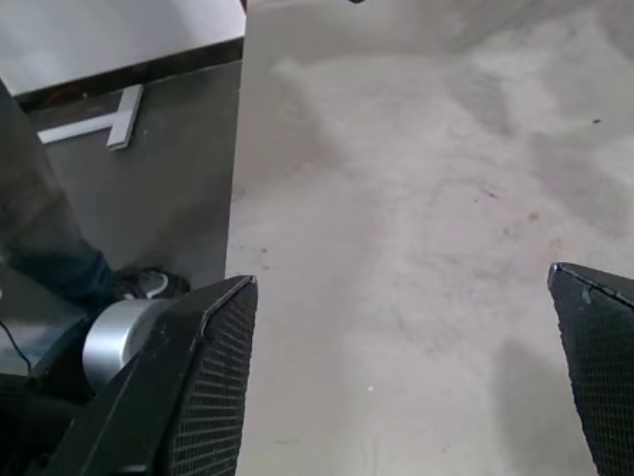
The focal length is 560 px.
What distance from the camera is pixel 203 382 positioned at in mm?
72

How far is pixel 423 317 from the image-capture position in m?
0.214

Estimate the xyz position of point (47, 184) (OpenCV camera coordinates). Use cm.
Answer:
(-43.5, -8.6, 93.6)

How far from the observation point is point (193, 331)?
3.02 inches

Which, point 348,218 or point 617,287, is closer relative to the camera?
point 617,287

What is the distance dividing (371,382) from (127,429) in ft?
0.489

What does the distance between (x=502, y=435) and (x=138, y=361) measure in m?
0.143

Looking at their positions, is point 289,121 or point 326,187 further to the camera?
point 289,121

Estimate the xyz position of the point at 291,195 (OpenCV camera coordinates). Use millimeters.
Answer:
(-12, -20, 275)

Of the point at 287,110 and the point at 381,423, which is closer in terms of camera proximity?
the point at 381,423

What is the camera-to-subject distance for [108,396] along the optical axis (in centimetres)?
6.8

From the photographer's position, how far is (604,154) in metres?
0.242

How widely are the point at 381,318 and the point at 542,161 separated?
10.6cm

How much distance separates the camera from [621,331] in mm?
76

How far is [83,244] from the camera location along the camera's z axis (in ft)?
3.398

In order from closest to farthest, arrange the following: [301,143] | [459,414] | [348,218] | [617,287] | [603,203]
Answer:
[617,287]
[459,414]
[603,203]
[348,218]
[301,143]

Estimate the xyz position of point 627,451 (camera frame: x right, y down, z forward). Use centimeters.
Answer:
(4.3, 2.9, 7.4)

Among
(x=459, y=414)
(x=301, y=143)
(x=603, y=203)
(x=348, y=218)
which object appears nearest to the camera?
(x=459, y=414)

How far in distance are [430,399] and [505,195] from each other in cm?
10.0

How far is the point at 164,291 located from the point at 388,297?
0.978 metres

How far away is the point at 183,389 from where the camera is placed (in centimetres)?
6.7

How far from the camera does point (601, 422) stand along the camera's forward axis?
0.267 ft

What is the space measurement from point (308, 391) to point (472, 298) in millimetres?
72
